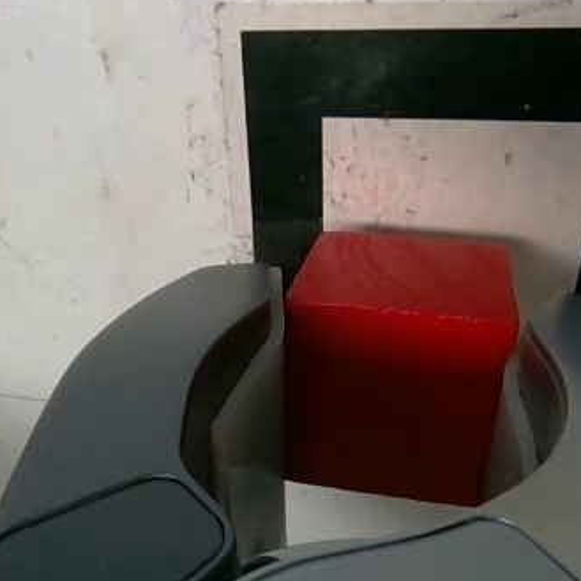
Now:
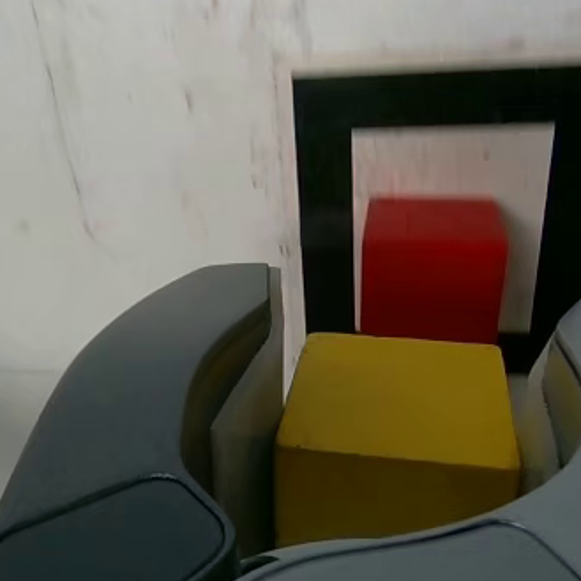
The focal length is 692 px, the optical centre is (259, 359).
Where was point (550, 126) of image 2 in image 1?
out of view
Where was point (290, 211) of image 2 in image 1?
[241, 217]
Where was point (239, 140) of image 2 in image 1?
[172, 119]
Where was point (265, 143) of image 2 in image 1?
[207, 125]
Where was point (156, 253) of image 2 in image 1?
[74, 259]
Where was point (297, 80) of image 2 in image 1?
[248, 38]
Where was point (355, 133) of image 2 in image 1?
[327, 122]
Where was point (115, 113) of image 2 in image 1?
[13, 75]
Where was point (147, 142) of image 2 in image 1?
[55, 115]
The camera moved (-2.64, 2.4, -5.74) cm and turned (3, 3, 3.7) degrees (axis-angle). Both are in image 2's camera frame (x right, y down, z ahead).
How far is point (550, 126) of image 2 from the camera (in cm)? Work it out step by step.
Match in image 1: out of view, so can't triangulate
Estimated depth: about 20.6 cm
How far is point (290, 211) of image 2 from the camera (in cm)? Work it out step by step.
Match in image 1: (241, 217)
Lens distortion: small
With the camera's turn undone = (241, 217) rotated by (-3, -3, -3.7) degrees = (197, 257)
Disparity in x = 197 - 290 = -93 px
Pixels from centre = 197 - 259 = -62 px
Depth = (focal length * move right - pixels from centre * move ahead) / disparity = (692 * (-2.64) - (-62) * (-5.74)) / (-93) = (-1826.88 - 355.88) / (-93) = -2182.76 / (-93) = 23.5 cm
